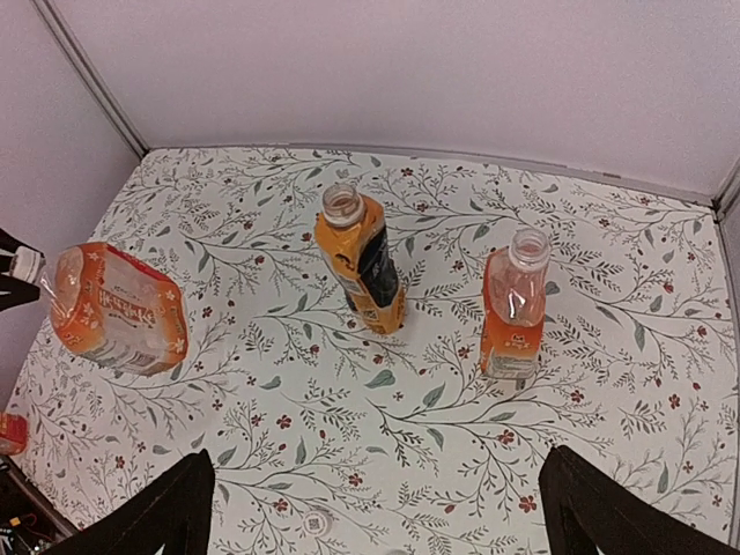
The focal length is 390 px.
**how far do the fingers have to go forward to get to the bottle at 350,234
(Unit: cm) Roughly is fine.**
22

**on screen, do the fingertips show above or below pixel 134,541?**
above

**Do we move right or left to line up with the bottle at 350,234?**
left

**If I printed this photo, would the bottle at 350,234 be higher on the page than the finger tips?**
yes

